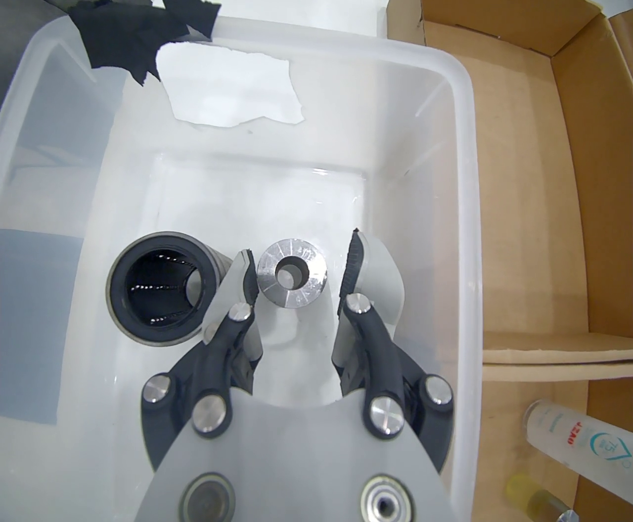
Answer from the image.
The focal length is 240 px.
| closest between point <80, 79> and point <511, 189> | Point <80, 79>. |
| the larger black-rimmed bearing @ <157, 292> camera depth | 125 millimeters. |
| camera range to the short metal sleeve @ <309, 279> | 128 millimeters. |
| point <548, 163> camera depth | 212 millimeters. |
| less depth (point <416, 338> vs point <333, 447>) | Point <333, 447>. |
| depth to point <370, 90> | 118 millimeters. |
